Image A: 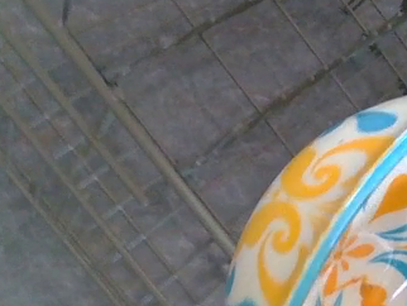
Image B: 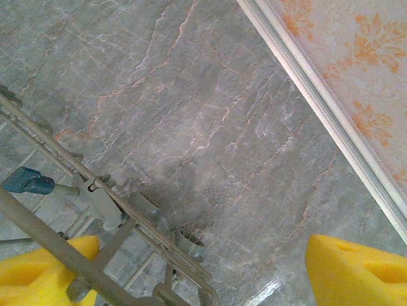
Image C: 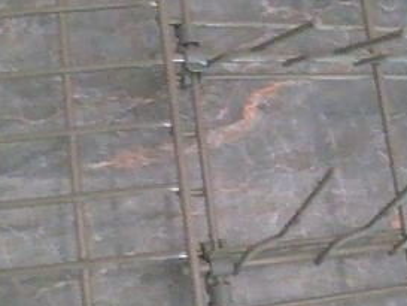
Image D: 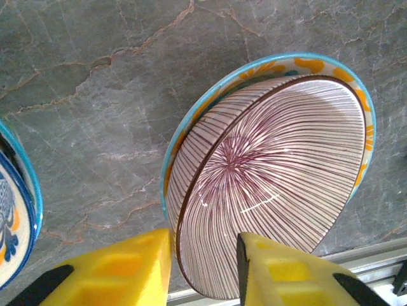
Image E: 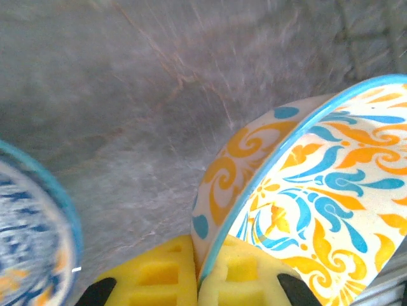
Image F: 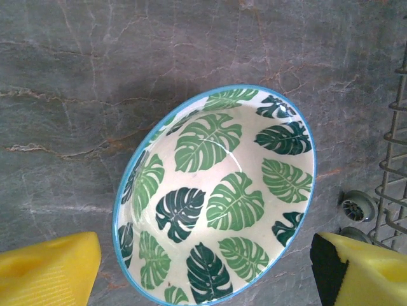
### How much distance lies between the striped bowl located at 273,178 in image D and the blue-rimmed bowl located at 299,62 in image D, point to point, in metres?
approx. 0.073 m

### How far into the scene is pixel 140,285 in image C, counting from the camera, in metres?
approx. 0.293 m

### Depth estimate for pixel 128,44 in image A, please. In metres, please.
approx. 0.503 m

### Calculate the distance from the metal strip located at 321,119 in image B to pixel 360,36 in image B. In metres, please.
approx. 0.081 m

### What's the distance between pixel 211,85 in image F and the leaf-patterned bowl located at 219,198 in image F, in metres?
approx. 0.079 m

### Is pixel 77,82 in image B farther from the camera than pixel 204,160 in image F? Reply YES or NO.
YES

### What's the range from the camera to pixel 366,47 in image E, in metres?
approx. 0.222 m

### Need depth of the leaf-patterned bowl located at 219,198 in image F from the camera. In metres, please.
approx. 0.181 m

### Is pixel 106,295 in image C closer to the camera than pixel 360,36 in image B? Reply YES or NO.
NO

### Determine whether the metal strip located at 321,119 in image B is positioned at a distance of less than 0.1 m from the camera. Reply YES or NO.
NO

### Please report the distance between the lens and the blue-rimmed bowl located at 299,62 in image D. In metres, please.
approx. 0.103 m

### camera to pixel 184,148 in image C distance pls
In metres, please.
approx. 0.319 m

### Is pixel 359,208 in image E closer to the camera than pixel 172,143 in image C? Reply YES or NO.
YES

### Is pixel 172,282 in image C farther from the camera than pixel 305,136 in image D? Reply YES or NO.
YES

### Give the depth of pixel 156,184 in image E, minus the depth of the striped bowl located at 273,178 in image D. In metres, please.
0.041 m

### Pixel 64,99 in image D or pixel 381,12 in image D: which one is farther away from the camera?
pixel 381,12 in image D

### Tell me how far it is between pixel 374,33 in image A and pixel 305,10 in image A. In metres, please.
approx. 0.101 m

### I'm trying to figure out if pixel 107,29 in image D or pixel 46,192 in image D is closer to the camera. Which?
pixel 107,29 in image D

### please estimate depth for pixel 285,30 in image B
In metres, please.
approx. 0.298 m

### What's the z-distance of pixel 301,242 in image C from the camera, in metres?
approx. 0.327 m

